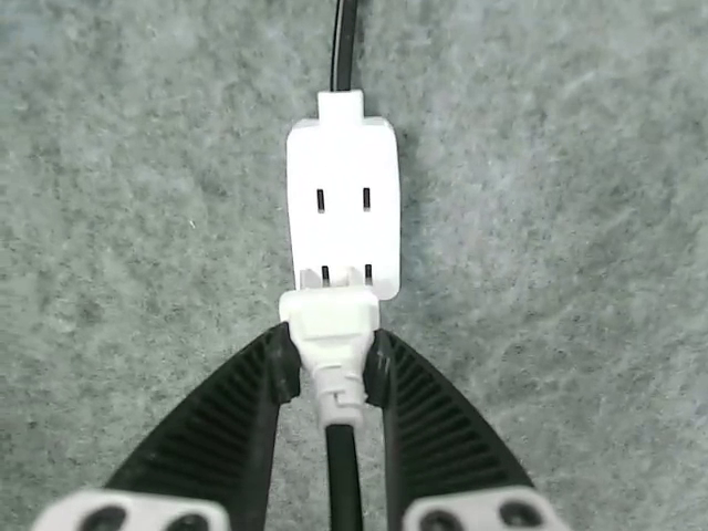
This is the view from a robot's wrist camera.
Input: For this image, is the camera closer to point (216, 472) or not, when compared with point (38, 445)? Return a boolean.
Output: true
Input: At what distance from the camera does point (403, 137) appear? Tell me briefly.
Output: Around 14.9 cm.
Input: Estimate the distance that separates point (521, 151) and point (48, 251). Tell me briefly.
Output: About 15.0 cm, straight-line.
